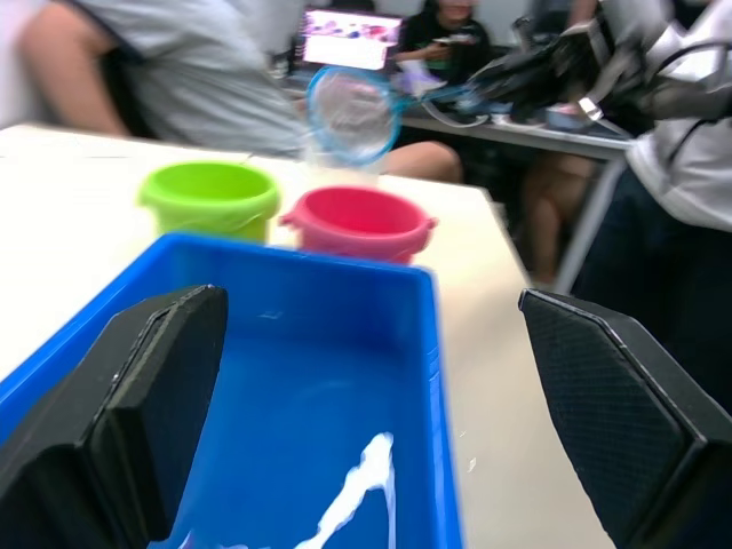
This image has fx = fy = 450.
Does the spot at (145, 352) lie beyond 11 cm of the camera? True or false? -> False.
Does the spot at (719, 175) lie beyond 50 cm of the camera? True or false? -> True.
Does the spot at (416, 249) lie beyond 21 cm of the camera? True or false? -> True.
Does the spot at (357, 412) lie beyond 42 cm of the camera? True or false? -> False.
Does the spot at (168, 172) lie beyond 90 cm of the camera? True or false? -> False.
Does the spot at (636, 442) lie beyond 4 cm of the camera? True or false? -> True.
